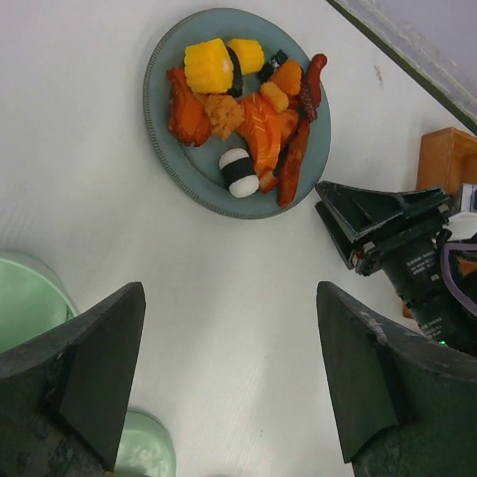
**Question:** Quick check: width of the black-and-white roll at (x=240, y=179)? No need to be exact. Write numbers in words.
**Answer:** Three centimetres.

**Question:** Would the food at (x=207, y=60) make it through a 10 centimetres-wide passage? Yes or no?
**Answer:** Yes.

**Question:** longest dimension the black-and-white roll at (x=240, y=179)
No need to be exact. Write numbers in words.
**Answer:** Five centimetres.

